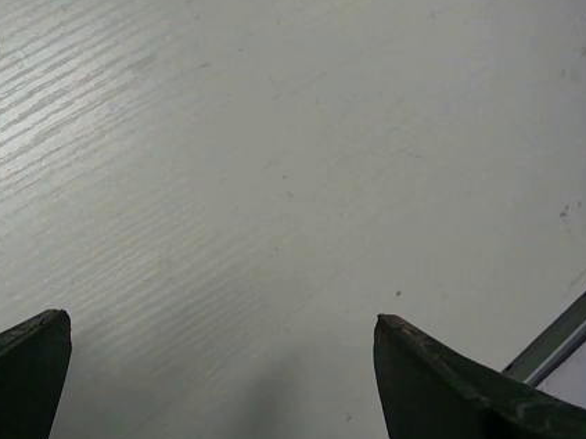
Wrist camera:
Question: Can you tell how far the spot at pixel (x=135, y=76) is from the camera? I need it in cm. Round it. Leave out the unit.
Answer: 21

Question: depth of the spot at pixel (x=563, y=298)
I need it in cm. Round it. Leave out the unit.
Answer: 29

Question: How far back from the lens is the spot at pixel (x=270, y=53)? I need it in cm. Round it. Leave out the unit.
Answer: 23

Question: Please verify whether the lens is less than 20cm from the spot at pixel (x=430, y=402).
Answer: yes

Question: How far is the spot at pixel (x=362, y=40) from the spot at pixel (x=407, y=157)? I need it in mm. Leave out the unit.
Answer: 56

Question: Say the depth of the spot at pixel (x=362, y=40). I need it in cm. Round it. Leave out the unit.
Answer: 25

